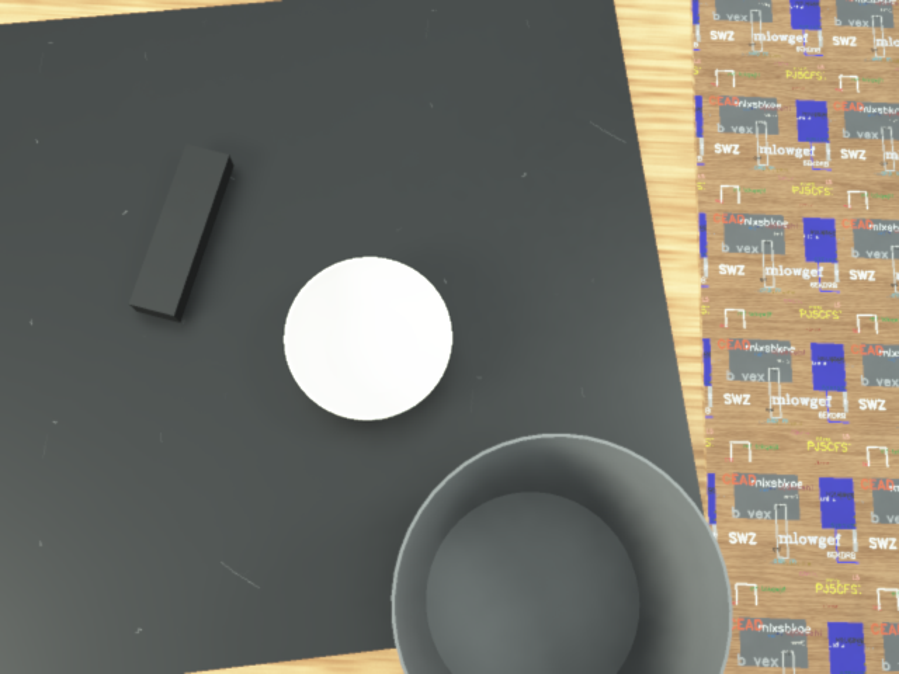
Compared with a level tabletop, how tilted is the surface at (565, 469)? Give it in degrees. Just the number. 82
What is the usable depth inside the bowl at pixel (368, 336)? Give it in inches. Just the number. 1.0
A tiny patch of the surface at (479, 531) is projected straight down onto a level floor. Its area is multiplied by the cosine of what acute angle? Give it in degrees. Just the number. 0
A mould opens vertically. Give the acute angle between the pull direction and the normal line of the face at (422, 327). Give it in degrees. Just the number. 39
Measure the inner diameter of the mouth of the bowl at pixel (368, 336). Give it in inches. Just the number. 3.3
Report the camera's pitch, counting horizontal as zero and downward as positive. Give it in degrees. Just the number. 75
